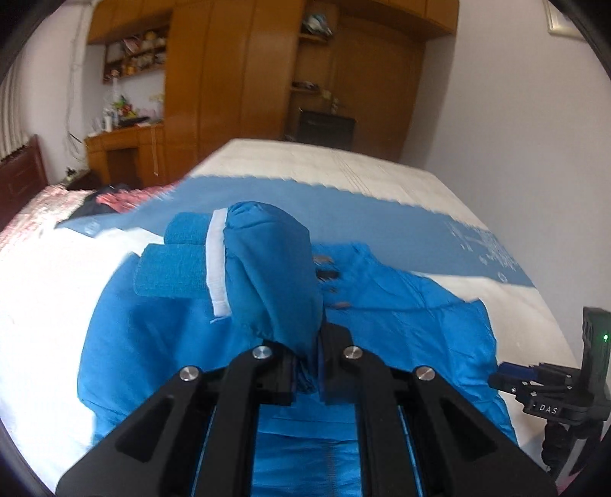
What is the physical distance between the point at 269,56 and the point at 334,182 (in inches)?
56.76

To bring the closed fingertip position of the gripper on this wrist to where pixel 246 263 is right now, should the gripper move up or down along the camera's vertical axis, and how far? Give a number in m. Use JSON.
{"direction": "up", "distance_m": 0.030}

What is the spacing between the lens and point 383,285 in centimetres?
31.7

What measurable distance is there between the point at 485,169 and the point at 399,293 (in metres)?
1.375

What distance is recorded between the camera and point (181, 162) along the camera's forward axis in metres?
1.725

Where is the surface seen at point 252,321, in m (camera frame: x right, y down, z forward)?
(-0.020, 0.026, 0.084)

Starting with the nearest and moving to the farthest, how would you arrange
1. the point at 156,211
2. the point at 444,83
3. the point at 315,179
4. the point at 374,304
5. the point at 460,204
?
the point at 374,304, the point at 156,211, the point at 315,179, the point at 460,204, the point at 444,83

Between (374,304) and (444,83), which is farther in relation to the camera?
(444,83)

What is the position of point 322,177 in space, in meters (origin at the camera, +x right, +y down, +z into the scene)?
(0.044, -0.210, 0.646)

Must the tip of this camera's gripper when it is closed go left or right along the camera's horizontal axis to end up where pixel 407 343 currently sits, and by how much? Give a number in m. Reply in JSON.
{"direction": "right", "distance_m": 0.120}

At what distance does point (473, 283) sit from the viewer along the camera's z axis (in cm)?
36.9

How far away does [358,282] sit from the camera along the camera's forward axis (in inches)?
12.52

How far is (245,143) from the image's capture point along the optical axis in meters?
0.879

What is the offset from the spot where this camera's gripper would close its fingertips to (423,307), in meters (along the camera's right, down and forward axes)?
(0.163, 0.043, 0.163)

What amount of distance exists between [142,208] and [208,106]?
5.141ft

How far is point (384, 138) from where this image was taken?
2211 millimetres

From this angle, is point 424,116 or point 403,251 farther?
point 424,116

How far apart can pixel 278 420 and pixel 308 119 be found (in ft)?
5.685

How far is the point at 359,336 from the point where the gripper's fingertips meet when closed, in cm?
14.6

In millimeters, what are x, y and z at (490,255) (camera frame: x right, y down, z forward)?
(480, 9, 477)

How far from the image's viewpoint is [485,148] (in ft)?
3.490

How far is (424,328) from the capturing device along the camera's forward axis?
0.265 meters

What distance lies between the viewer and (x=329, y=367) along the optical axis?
0.071 metres

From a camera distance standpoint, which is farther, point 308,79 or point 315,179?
point 308,79

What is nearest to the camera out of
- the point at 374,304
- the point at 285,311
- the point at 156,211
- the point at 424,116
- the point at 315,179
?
the point at 285,311

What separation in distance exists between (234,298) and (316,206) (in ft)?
1.414

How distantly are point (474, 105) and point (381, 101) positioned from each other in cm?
108.7
